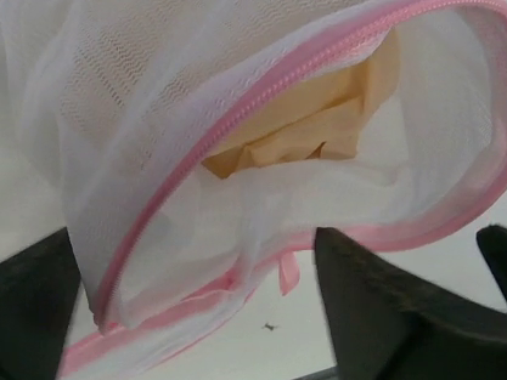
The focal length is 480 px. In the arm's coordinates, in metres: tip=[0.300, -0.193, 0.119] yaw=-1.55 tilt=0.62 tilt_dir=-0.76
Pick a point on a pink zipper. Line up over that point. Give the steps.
Pink zipper: at (339, 40)
Going straight down, the gripper lands at: (108, 129)
Gap right in the picture ~ 0.018 m
Gap up in the picture ~ 0.063 m
Picture right, in the arm's axes = (cos(yaw), sin(yaw)) = (cos(-1.55), sin(-1.55)) = (0.021, -1.000)
Picture up, in the arm's axes = (-sin(yaw), cos(yaw)) = (1.000, 0.021)
Move = gap right * picture right + gap up * picture up = 0.018 * (0.021, -1.000) + 0.063 * (1.000, 0.021) = (0.063, -0.017) m
New position = tip + move = (0.300, -0.193) + (0.063, -0.017) = (0.363, -0.210) m
Distance to move = sqrt(0.063**2 + (-0.017)**2) = 0.065 m
Lined up before the move (within 0.02 m)? 0.065 >= 0.02, so no
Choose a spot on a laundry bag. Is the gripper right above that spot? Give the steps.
Laundry bag: at (234, 83)
Going straight down, the gripper lands at: (108, 129)
Gap right in the picture ~ -0.003 m
Gap up in the picture ~ 0.055 m
Picture right, in the arm's axes = (cos(yaw), sin(yaw)) = (cos(-1.55), sin(-1.55)) = (0.021, -1.000)
Picture up, in the arm's axes = (-sin(yaw), cos(yaw)) = (1.000, 0.021)
Move = gap right * picture right + gap up * picture up = -0.003 * (0.021, -1.000) + 0.055 * (1.000, 0.021) = (0.055, 0.004) m
New position = tip + move = (0.300, -0.193) + (0.055, 0.004) = (0.355, -0.189) m
Distance to move = sqrt(0.055**2 + 0.004**2) = 0.055 m
Lined up (within 0.02 m)? 0.055 >= 0.02, so no
